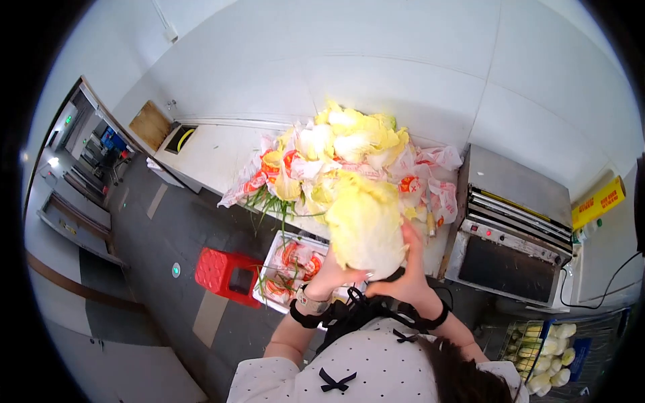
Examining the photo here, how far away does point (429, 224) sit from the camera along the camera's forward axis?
645 mm

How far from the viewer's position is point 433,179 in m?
0.696

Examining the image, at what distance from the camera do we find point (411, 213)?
65.4 cm

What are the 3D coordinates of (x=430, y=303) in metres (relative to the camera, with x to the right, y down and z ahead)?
(0.151, 0.160, 0.286)

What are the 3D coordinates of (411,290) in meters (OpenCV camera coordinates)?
(0.109, 0.125, 0.276)

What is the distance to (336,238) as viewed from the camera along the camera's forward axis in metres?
0.223

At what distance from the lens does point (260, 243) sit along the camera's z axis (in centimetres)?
171.9

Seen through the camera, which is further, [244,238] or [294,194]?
[244,238]

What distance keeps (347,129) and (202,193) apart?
2059mm

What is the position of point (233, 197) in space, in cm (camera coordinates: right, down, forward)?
(-45.4, -4.0, 81.9)

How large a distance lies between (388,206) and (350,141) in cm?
46.9

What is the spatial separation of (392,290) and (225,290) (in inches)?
48.98

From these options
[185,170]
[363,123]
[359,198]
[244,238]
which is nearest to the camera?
[359,198]

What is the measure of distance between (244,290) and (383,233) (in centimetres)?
166.6

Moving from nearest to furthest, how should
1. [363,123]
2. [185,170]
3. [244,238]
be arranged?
[363,123], [185,170], [244,238]

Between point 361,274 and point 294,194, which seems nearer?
point 361,274

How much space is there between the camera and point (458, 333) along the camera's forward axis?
0.901 ft

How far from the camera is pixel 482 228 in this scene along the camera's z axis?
495 mm

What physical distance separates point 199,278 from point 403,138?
4.843ft

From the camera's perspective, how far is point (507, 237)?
46.3 cm

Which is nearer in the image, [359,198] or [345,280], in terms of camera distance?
[359,198]

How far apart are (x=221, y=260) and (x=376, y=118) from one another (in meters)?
1.187

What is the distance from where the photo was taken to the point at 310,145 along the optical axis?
678 mm
